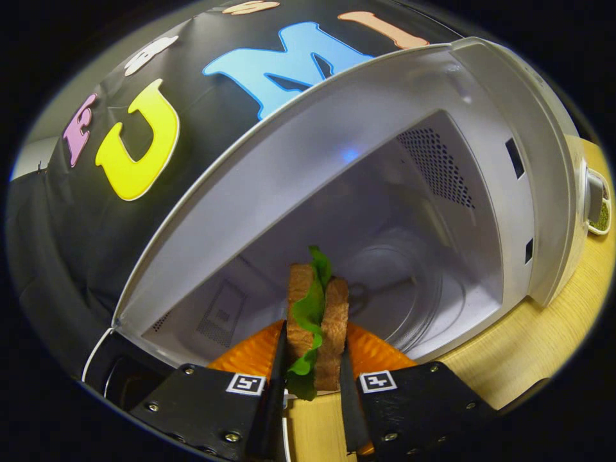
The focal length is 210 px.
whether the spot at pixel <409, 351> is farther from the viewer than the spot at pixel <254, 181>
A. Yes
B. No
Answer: A.
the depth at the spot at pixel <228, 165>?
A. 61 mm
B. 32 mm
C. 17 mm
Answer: A.
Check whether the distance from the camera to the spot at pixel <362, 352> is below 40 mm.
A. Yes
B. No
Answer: B.
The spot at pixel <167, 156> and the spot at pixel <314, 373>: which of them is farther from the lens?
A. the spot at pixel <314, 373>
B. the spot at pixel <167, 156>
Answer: B.
